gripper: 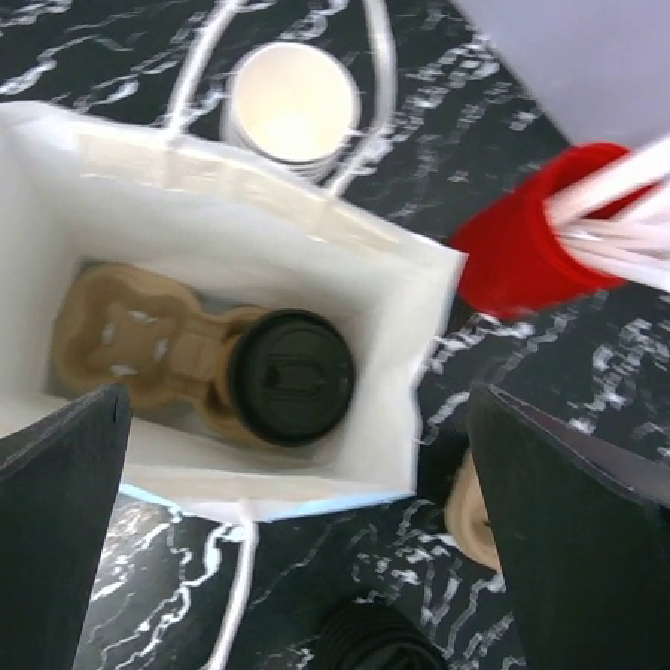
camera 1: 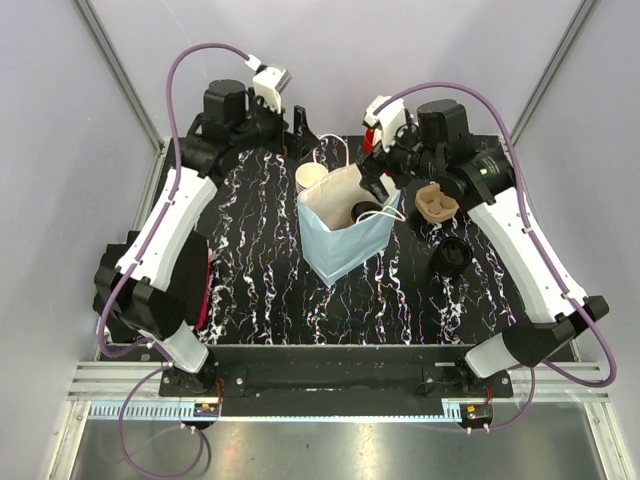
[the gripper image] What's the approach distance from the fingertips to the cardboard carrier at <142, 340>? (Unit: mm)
219 mm

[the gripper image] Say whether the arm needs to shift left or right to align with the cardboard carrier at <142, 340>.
left

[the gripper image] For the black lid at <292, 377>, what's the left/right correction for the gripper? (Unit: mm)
5 mm to the left

